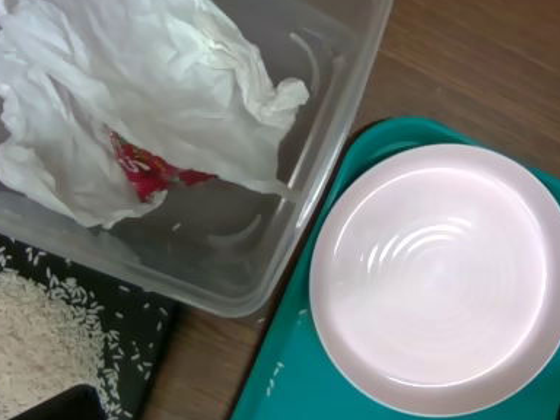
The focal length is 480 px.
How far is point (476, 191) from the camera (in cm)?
32.9
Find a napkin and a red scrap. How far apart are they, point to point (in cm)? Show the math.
Napkin: pixel (127, 99), depth ≈ 24.8 cm
Red scrap: pixel (149, 165), depth ≈ 25.9 cm
Difference across the image ≈ 3.4 cm
Depth difference = 25.9 - 24.8 = 1.1 cm
Total distance = √(difference across the image² + depth difference²) = √(3.4² + 1.1²) = 3.6 cm
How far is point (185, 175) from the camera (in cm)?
27.2
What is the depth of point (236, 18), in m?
0.31
